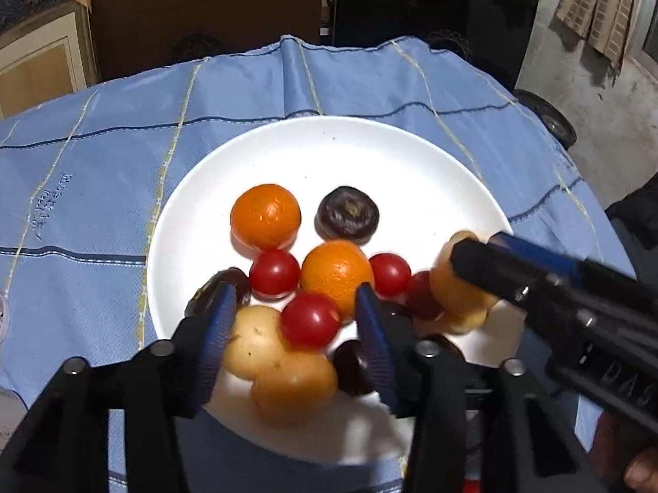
<question>Tell me which of the red tomato and the white plate is more distant from the lens.</question>
<answer>white plate</answer>
<question>Estimate the real-world distance between the red tomato at (311, 320) and the white plate at (348, 136). (in centimetres)</question>
<answer>17.9</answer>
<question>the red tomato, width
(in centimetres)</question>
<answer>3.0</answer>
